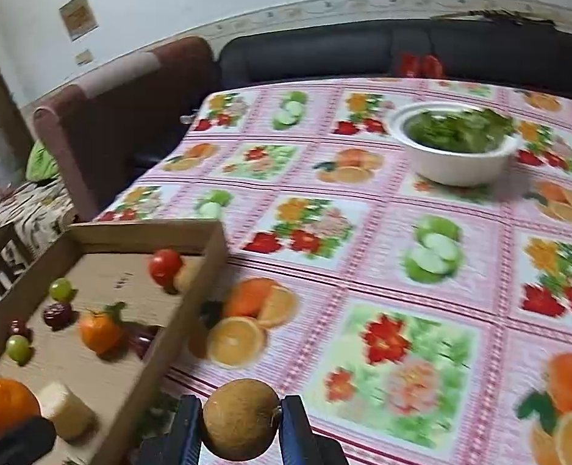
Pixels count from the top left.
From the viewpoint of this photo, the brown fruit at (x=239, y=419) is 0.10 m away.
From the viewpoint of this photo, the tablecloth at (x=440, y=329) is 0.23 m away.
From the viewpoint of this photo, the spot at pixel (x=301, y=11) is 1.57 m away.
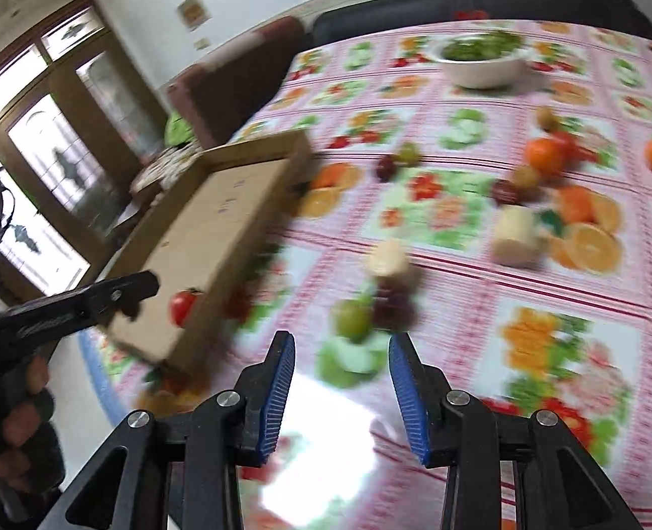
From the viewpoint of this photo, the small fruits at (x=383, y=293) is 0.18 m away.
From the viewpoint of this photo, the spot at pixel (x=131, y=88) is 2.42 m away.
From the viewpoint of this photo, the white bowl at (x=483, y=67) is 0.28 m away.
